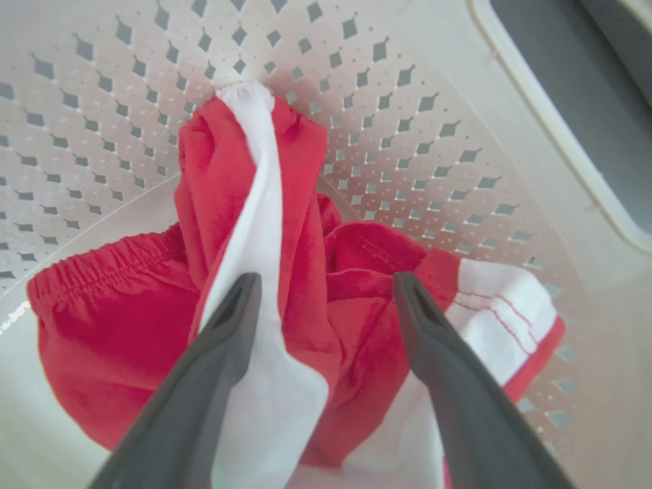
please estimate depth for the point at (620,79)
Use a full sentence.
The point at (620,79) lies at roughly 9.3 inches from the camera.
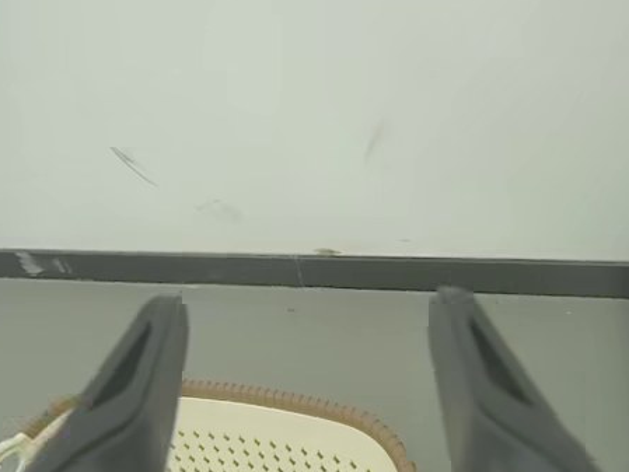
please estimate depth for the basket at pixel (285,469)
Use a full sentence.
The basket at pixel (285,469) lies at roughly 19.2 inches from the camera.
